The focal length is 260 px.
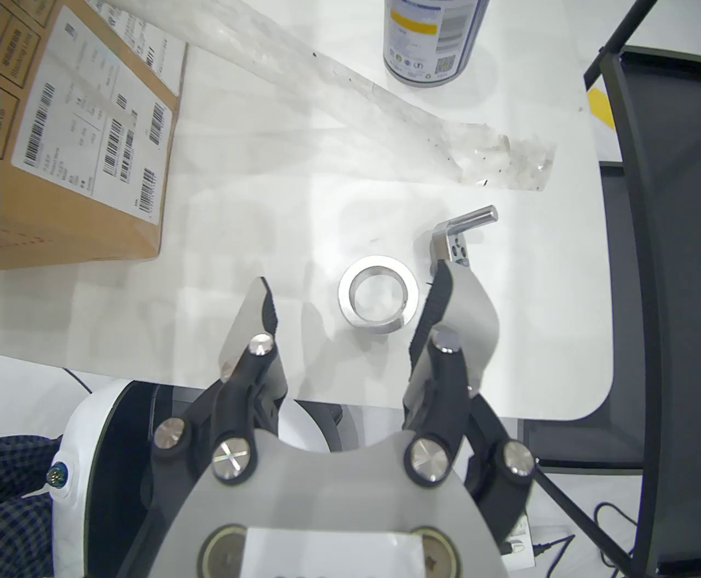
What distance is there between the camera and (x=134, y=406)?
1.696 feet

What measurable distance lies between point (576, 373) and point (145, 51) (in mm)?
372

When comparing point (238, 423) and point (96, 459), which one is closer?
point (238, 423)

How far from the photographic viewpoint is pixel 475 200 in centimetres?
17.3

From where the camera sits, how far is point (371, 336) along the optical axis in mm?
174

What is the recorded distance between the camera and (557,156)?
16.7 cm

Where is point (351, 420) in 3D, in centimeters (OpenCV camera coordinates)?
(3.0, 39.4, 72.1)

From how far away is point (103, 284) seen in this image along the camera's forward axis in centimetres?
21.0

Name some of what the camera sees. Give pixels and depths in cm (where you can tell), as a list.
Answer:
- metal ring [379, 300]
- clear plastic strip [410, 126]
- small metal bracket [456, 236]: 15.8 cm
- white table [246, 218]: 19.7 cm

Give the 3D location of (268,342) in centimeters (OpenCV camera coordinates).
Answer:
(-2.4, 2.1, 8.8)

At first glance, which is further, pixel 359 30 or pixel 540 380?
pixel 359 30

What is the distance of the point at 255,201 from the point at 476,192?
15.8 centimetres

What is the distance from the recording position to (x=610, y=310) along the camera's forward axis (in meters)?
0.15

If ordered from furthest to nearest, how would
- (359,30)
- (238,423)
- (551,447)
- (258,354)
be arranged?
1. (551,447)
2. (359,30)
3. (258,354)
4. (238,423)

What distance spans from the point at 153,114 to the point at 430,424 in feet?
0.86

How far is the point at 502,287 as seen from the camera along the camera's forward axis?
165 mm

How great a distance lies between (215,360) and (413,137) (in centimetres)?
21.4

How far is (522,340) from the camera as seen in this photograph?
16.0 cm
